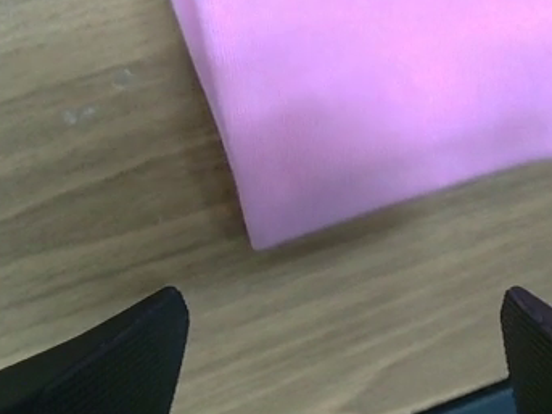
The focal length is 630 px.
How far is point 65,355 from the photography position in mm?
108

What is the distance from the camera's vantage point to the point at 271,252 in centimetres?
16.4

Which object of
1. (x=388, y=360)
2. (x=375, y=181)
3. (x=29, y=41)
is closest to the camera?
(x=29, y=41)

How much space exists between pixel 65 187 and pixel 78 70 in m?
0.03

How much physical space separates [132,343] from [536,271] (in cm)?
12.8

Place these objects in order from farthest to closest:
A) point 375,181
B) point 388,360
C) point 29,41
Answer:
point 388,360 > point 375,181 > point 29,41

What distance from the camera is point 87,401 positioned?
103 mm

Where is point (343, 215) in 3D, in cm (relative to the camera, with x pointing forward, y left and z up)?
(15.5, -1.7, -0.2)

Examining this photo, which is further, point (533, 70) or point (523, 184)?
point (523, 184)

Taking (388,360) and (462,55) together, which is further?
(388,360)

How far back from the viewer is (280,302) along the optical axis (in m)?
0.17

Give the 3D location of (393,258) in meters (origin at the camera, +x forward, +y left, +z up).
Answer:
(0.174, -0.033, -0.014)

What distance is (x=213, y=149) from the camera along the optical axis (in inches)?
5.78

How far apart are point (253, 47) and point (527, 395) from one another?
90 millimetres

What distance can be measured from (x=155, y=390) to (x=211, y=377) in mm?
52

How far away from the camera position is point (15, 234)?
0.484 ft

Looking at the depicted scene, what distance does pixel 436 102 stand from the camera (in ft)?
0.47

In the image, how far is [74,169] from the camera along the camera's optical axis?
0.469 ft

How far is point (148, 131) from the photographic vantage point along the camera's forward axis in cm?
14.2

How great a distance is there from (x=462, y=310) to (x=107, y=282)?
10.5 centimetres

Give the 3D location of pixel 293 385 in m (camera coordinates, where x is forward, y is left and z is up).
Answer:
(0.191, -0.006, -0.054)

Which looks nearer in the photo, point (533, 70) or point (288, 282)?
point (533, 70)
